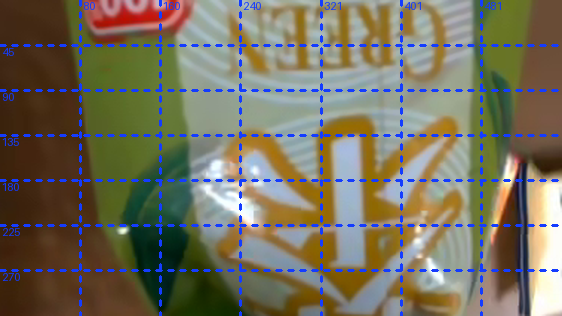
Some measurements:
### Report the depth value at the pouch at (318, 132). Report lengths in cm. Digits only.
6.1

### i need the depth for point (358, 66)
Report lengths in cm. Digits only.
6.0

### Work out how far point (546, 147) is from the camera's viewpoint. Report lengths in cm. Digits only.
41.7

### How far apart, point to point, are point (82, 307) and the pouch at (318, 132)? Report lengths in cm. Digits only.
38.4

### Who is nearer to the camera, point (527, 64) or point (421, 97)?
point (421, 97)

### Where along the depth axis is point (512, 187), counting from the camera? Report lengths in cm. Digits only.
40.2

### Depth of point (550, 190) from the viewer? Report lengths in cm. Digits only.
38.0

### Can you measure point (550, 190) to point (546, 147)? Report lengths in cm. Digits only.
5.6

